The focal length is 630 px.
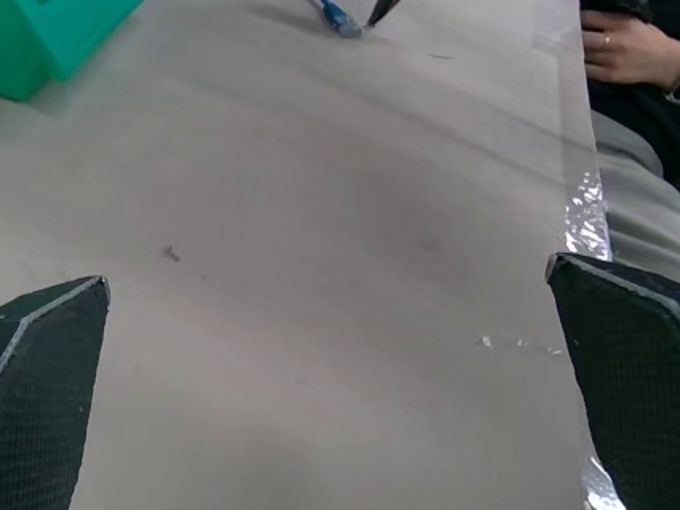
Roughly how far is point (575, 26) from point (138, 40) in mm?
452

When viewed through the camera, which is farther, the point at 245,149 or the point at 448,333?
the point at 245,149

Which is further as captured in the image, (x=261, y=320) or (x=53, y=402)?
(x=261, y=320)

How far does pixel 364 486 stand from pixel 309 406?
2.8 centimetres

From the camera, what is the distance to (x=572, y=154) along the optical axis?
37.9 cm

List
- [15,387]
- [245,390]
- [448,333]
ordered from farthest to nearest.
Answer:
[448,333]
[245,390]
[15,387]

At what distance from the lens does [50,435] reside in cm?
7.3

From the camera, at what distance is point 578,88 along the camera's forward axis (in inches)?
18.50

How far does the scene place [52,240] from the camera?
8.19 inches

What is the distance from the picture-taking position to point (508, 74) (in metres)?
0.451

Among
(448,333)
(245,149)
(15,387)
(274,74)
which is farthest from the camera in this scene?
(274,74)

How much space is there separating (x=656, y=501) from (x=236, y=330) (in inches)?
5.67

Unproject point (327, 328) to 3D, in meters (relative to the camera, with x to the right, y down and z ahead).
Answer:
(-0.005, 0.025, 0.215)

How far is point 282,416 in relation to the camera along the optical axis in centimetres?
18.4

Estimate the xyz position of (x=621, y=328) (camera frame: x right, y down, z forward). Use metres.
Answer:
(0.036, 0.009, 0.085)

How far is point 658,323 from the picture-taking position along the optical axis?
77mm

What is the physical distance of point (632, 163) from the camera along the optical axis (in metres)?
0.800

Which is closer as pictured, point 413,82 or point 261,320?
point 261,320

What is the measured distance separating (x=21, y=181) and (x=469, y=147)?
227mm

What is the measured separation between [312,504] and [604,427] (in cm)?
9.6

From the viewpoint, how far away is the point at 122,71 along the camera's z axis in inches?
11.87

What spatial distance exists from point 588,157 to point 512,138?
0.047 meters

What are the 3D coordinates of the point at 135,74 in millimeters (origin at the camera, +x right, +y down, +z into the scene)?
(-100, -89, 303)
